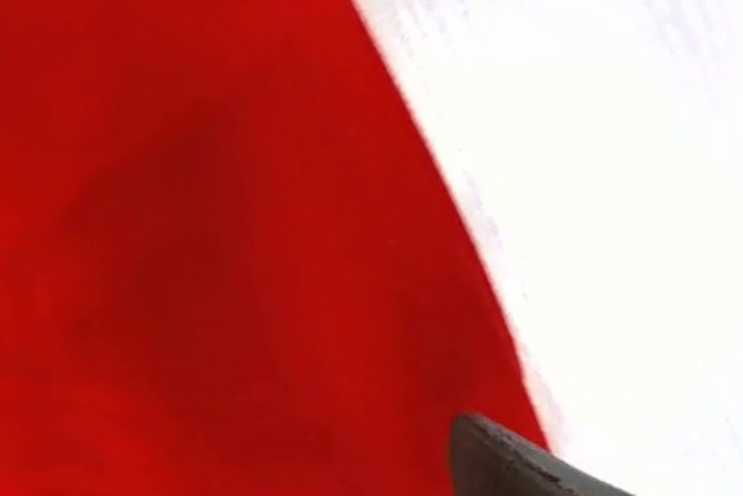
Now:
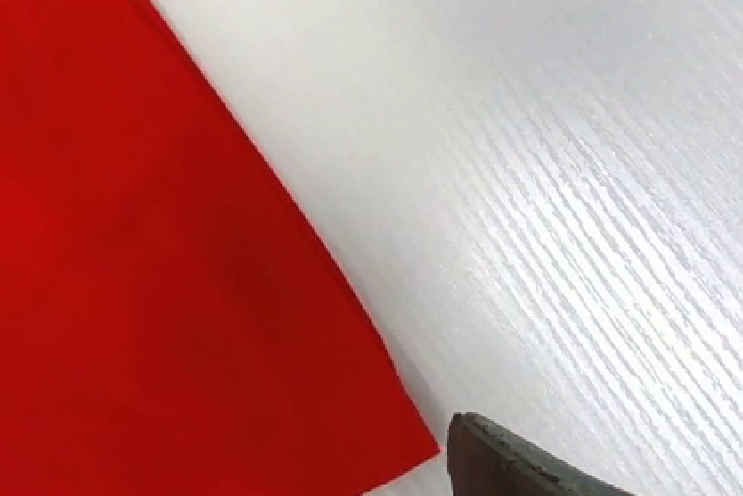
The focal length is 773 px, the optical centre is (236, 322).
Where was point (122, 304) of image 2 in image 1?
[175, 251]
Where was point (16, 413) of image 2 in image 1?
[20, 374]
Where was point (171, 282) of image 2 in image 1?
[247, 231]
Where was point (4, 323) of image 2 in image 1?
[8, 258]
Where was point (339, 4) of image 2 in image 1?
out of view
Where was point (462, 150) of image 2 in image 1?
[666, 104]
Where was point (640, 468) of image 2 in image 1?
out of view
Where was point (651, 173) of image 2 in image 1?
out of view
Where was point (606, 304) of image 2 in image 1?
out of view
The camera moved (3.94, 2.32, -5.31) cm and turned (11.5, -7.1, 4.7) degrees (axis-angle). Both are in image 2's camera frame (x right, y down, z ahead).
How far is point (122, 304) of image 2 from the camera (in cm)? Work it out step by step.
Match in image 1: (175, 251)
Lens distortion: small
Corrected for the turn = (175, 251) rotated by (-11.5, 7.1, -4.7) degrees = (272, 408)
Shift in x = 272 - 122 = 150 px
Pixels from centre = 272 - 236 = 36 px
Depth = (focal length * move right - pixels from centre * move ahead) / shift = (773 * 3.94 - 36 * (-5.31)) / 150 = (3045.62 - (-191.16)) / 150 = 3236.78 / 150 = 21.6 cm
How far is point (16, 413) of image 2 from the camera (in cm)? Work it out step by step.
Match in image 1: (20, 374)
Lens distortion: small
Corrected for the turn = (20, 374) rotated by (-11.5, 7.1, -4.7) degrees = (126, 545)
Shift in y = 545 - 413 = 132 px
Pixels from centre = 545 - 322 = 223 px
Depth = (focal length * move down - pixels from centre * move ahead) / shift = (773 * 2.32 - 223 * (-5.31)) / 132 = (1793.36 - (-1184.13)) / 132 = 2977.49 / 132 = 22.6 cm
